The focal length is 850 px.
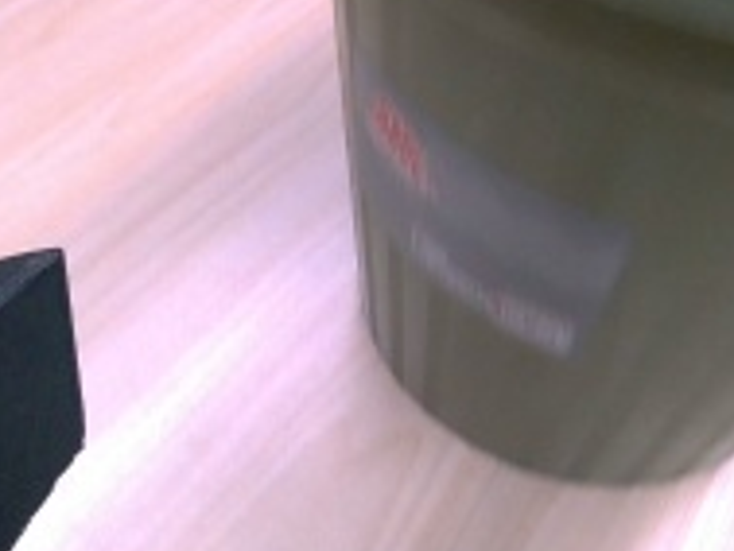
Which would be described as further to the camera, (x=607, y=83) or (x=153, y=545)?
(x=153, y=545)

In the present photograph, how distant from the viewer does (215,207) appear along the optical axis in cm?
33.6

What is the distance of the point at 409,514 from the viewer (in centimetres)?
26.2

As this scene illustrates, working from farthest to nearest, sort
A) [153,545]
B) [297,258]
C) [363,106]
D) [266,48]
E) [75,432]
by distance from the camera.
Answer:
[266,48] > [297,258] > [153,545] > [363,106] > [75,432]

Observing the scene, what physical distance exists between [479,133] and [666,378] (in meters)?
0.086

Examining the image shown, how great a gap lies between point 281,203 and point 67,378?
257mm

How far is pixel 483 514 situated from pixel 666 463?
5.8 cm

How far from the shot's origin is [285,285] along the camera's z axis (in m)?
0.314

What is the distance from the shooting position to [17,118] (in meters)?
0.366

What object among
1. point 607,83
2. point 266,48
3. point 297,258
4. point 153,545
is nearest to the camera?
point 607,83

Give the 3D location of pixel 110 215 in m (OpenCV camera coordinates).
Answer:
(-0.099, -0.024, 0.333)

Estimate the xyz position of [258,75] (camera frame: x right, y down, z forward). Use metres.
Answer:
(-0.050, -0.093, 0.388)

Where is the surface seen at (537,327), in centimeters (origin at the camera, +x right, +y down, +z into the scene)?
(4.1, 1.2, 20.3)

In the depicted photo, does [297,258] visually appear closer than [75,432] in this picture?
No

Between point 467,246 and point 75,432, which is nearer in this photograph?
point 75,432

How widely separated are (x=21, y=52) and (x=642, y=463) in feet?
1.059

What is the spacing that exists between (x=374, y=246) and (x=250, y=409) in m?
0.078

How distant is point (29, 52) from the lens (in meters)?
0.393

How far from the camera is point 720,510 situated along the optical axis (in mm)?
265

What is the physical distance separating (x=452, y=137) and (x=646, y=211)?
4.1 centimetres

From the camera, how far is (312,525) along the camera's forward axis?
0.851 ft

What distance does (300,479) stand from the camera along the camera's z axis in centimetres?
26.8

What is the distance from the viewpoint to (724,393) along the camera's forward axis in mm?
212
